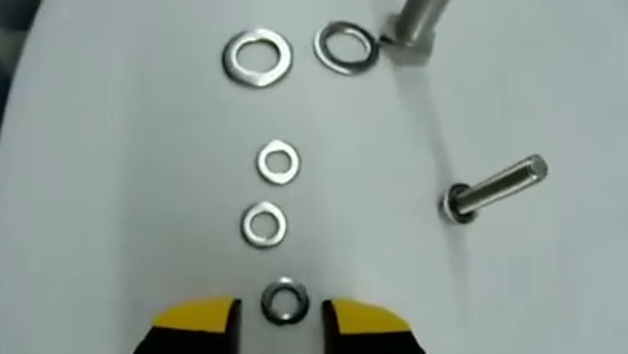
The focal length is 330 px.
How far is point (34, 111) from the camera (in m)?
0.15
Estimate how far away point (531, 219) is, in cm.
13.1
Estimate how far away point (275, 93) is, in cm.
15.4
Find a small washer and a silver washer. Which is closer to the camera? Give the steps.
Small washer: pixel (279, 317), depth: about 11.8 cm
Silver washer: pixel (245, 76), depth: about 15.6 cm
Comparison: 11.8 < 15.6
Answer: small washer
